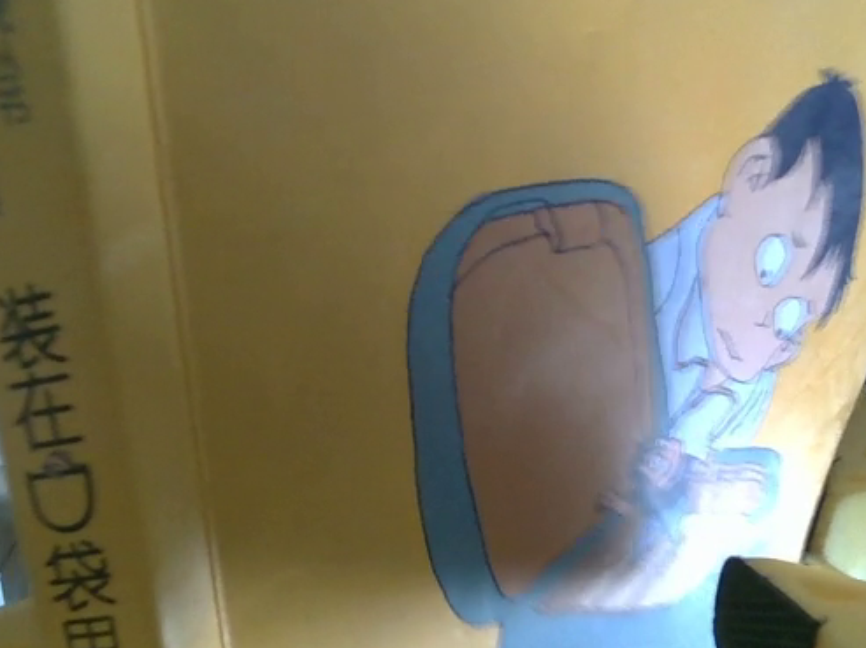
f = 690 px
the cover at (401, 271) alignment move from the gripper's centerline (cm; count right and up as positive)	-1, 5
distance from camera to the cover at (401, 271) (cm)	7
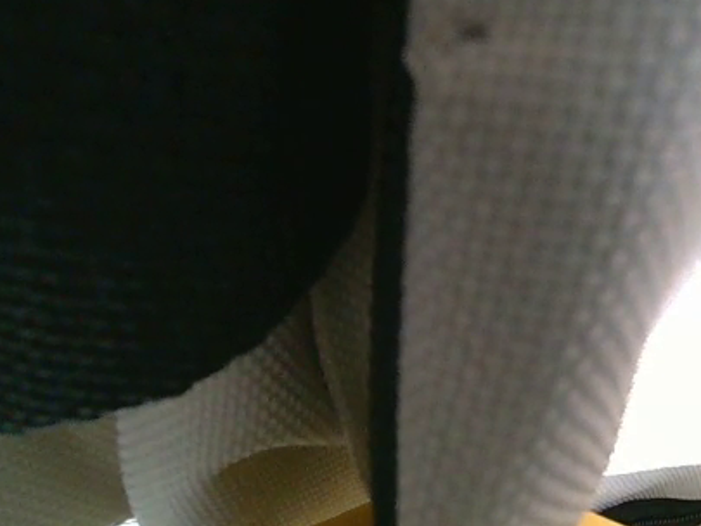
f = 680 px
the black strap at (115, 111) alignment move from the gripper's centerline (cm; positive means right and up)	-2, 6
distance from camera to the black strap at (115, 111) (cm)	5
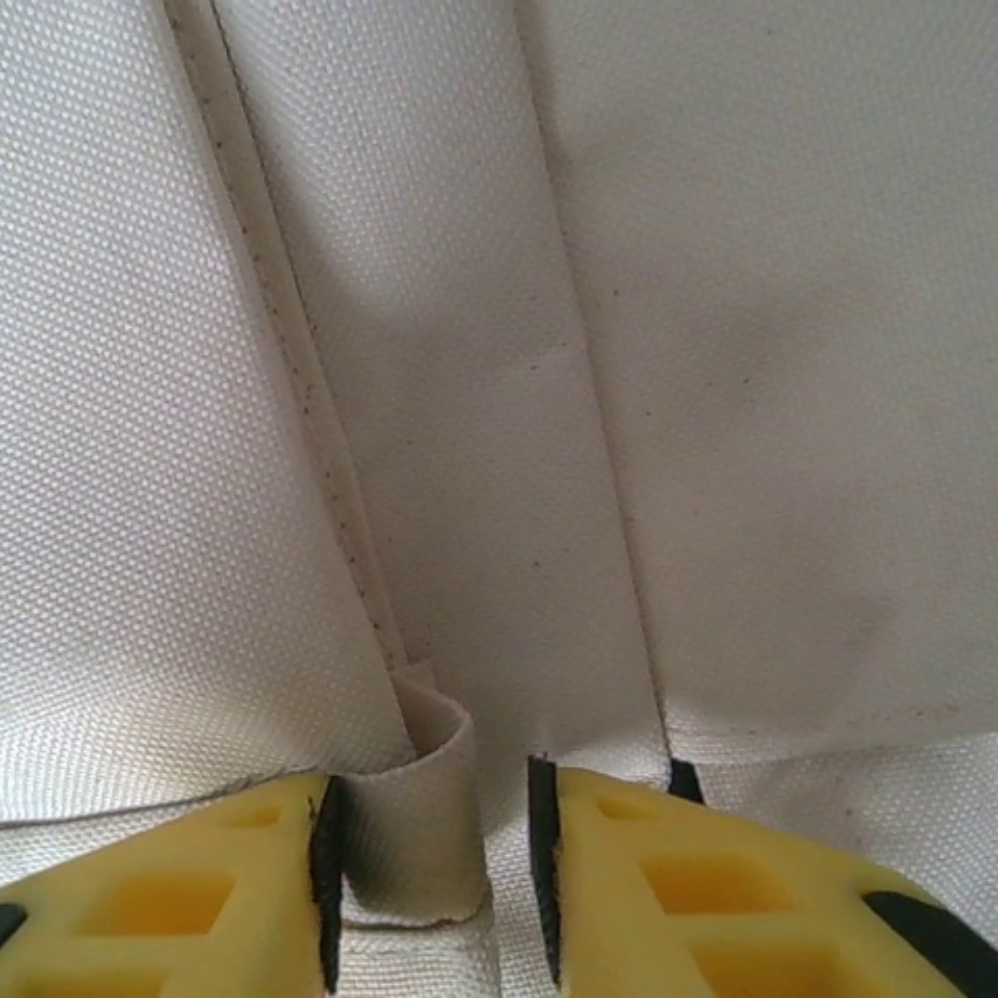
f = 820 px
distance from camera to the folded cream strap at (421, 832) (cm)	10
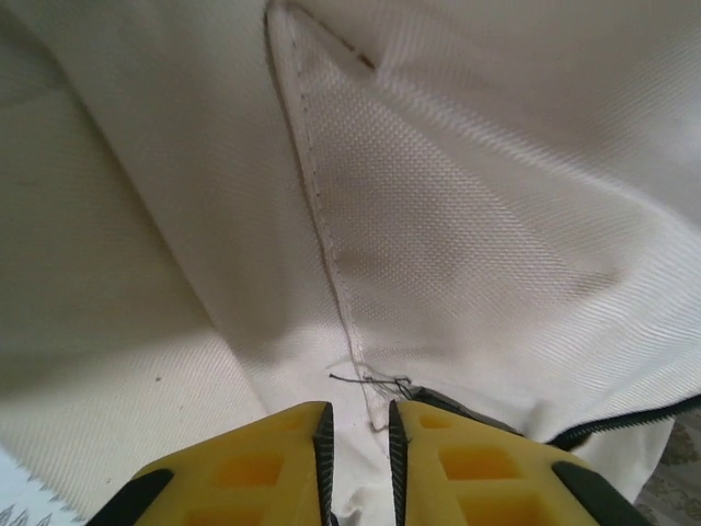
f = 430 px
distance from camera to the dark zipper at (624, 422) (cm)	14
